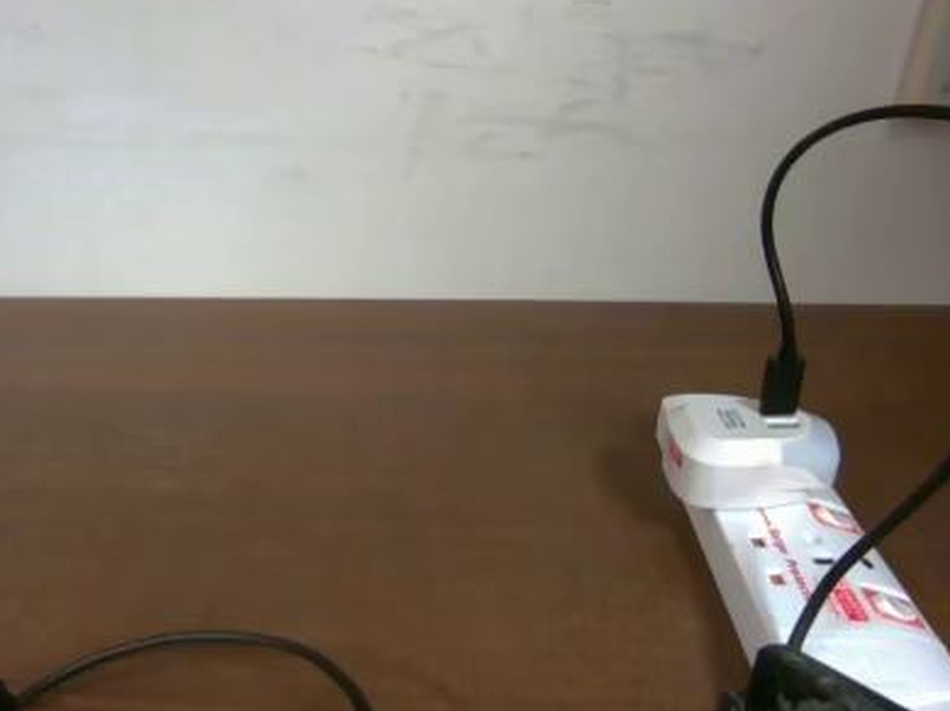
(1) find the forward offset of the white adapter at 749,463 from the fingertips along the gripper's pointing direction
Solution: Approximately 22.3 cm.
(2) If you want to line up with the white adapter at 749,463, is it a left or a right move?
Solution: Right, judging by the image.
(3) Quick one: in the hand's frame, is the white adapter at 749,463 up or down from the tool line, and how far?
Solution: It's 9.9 cm down.
